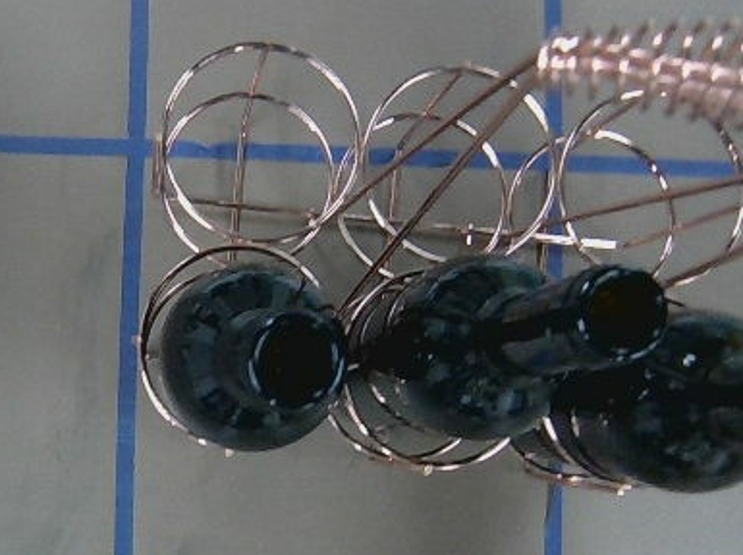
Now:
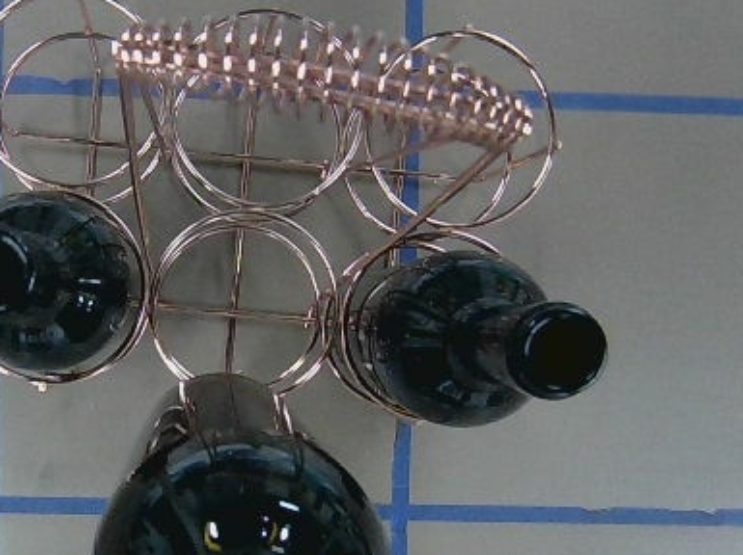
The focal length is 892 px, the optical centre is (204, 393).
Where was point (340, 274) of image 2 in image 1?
hidden
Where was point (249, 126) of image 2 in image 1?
[395, 193]
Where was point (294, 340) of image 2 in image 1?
hidden
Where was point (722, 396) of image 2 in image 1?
out of view
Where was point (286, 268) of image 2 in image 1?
hidden
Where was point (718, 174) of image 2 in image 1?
out of view
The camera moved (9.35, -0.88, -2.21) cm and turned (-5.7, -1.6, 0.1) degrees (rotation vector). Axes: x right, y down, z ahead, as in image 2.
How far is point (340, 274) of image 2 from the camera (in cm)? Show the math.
In image 1: hidden, so can't triangulate
Estimated depth ≈ 50.4 cm
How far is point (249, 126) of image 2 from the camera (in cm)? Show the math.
In image 1: (395, 193)
Lens distortion: small
Corrected for the turn = (395, 193) rotated by (5.7, 1.6, -0.1) degrees = (427, 95)
Disparity in x = 427 − 249 = 178 px
Pixels from centre = 427 − 204 = 223 px
Depth = (focal length × move right − pixels from centre × move ahead) / disparity = (892 × 9.35 − 223 × (-2.21)) / 178 = (8340.2 − (-492.83)) / 178 = 8833.03 / 178 = 49.6 cm
